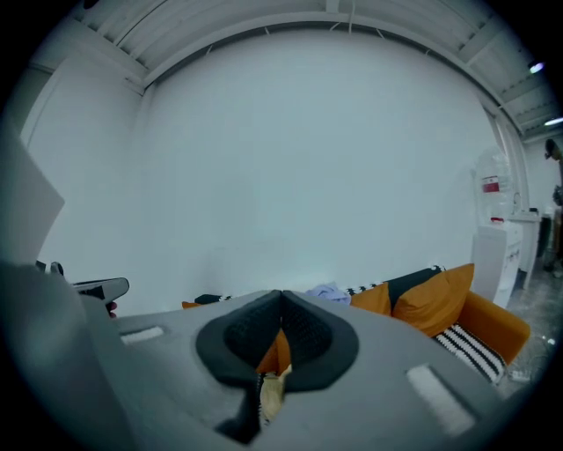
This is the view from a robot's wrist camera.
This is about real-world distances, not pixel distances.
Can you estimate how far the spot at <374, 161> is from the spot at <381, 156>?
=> ~2.2 inches
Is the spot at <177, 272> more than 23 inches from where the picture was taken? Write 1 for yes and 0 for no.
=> 1
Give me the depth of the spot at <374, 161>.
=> ~21.6 inches
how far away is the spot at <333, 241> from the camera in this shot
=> ~23.7 inches
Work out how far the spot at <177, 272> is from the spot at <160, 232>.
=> ~12.1 inches
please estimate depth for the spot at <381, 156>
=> ~21.3 inches
